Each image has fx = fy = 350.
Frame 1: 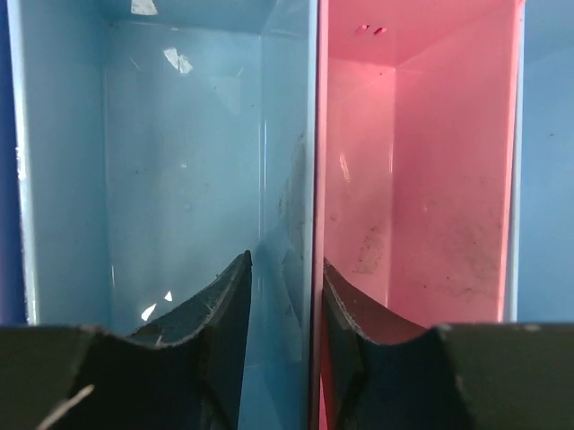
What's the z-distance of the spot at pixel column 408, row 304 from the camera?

~18.6 cm

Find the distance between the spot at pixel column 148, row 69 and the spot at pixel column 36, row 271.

~10.7 cm

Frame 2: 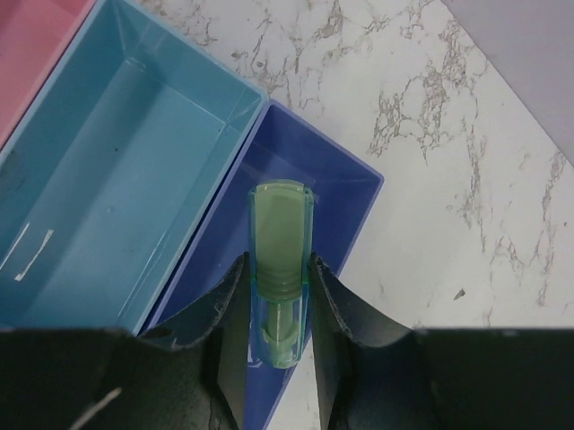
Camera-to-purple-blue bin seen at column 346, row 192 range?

~20.5 cm

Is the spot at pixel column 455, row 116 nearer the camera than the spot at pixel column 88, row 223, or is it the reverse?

the spot at pixel column 88, row 223

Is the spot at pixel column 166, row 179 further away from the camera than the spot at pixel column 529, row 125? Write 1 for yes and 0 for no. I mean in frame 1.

0

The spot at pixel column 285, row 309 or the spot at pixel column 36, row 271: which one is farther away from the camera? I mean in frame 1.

the spot at pixel column 285, row 309

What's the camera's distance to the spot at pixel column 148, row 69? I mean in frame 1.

~17.0 cm

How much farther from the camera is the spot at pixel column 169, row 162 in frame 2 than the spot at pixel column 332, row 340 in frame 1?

12.0 cm

